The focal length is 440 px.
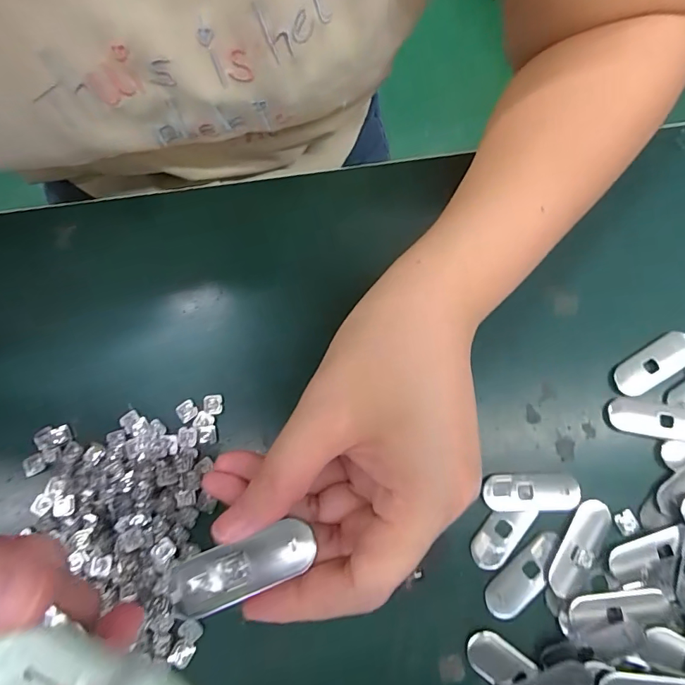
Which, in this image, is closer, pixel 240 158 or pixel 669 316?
pixel 669 316

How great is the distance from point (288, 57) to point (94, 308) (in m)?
0.253

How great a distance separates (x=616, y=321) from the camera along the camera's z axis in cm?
25.1

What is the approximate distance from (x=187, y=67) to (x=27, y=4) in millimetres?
64

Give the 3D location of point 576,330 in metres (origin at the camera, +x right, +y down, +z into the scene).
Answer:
(0.134, -0.007, 0.251)

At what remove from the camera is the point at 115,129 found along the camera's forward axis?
0.771 feet

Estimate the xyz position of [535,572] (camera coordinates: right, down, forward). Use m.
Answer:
(0.099, 0.118, 0.225)

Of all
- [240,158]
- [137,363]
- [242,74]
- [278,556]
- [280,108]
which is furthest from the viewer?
[137,363]

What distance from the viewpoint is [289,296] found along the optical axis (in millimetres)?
386

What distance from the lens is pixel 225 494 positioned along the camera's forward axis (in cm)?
16.3

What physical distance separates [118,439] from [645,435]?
286 mm

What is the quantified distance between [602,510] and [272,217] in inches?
11.08

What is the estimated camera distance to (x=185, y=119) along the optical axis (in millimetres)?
246

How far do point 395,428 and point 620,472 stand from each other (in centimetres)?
16.9

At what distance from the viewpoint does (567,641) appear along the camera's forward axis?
0.215m

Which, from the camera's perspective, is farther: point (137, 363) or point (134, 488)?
point (137, 363)

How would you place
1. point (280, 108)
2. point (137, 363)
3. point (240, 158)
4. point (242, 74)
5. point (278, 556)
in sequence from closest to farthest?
point (278, 556) < point (242, 74) < point (280, 108) < point (240, 158) < point (137, 363)

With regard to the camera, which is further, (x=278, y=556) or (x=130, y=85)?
(x=130, y=85)

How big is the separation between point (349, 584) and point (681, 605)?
0.193m

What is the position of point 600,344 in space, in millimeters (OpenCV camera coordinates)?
(146, 1, 248)

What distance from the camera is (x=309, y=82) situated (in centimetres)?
23.3

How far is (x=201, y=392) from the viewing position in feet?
1.282

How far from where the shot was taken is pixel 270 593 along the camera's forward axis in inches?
5.68
